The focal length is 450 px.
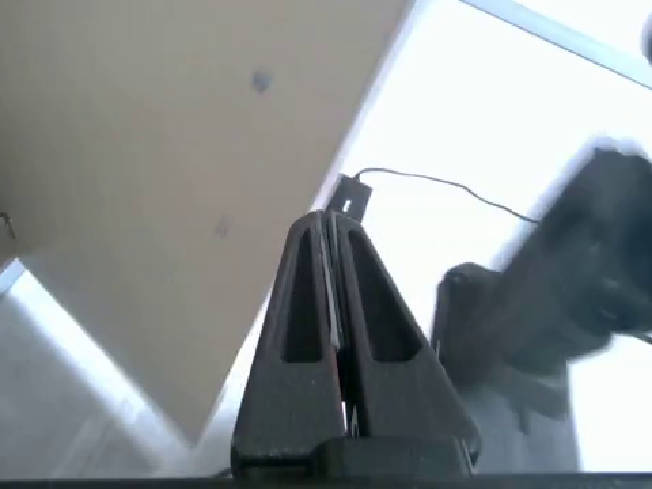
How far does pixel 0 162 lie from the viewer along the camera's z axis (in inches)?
19.23

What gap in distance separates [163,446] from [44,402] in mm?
202

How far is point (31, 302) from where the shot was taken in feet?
2.45

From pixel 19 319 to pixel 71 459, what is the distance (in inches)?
10.28

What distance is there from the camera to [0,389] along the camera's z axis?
0.65 m

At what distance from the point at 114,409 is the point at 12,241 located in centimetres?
30.9

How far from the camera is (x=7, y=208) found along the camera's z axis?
560 millimetres

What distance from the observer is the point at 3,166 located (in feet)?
1.61

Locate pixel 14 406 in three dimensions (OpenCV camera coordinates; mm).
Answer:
(-486, 253, 643)

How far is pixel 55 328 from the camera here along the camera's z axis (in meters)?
0.73

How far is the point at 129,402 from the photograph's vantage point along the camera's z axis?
0.70m

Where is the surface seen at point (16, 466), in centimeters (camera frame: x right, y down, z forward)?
(-45.1, 32.5, 60.1)

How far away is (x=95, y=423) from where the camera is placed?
0.67 meters

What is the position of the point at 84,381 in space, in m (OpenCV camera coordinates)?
(-0.401, 0.227, 0.700)

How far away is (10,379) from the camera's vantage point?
663 millimetres
